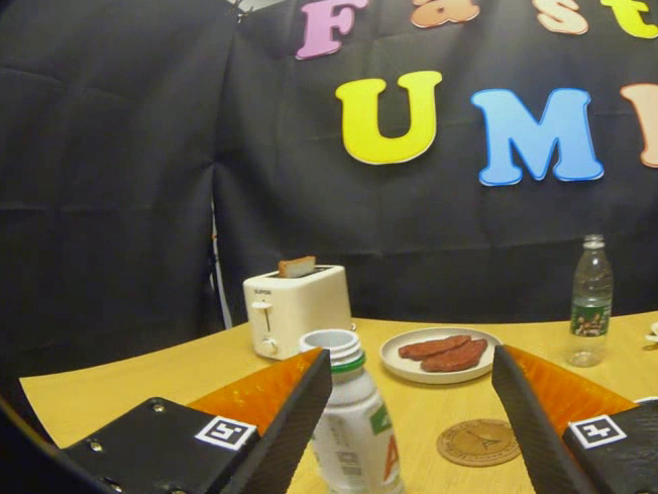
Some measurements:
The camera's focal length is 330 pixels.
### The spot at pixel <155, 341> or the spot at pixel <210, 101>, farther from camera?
the spot at pixel <210, 101>

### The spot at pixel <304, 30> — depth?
88.3 centimeters

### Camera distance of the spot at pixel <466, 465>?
21.2 centimeters

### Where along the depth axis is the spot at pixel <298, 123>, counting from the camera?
88.7 centimeters

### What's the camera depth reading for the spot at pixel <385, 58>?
77.5 centimeters

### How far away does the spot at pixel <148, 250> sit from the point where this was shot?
80.9 centimeters

